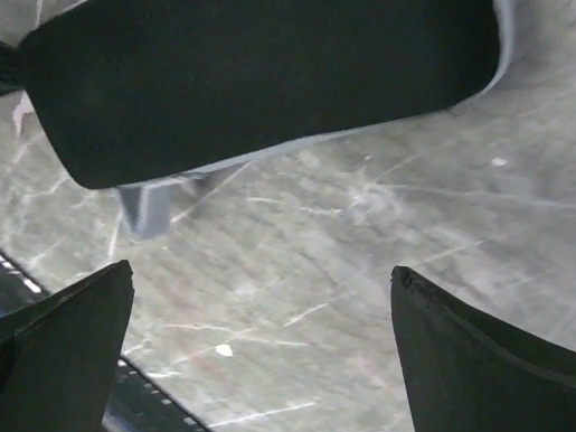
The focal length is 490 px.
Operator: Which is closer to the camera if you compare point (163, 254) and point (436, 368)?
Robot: Point (436, 368) is in front.
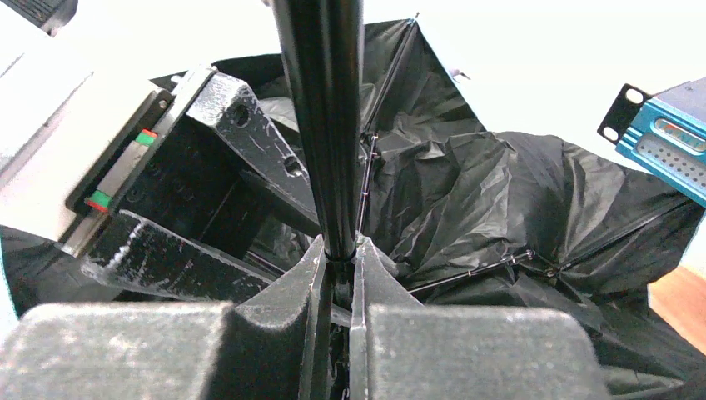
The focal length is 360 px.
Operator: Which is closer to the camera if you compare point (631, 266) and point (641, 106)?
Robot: Point (641, 106) is in front.
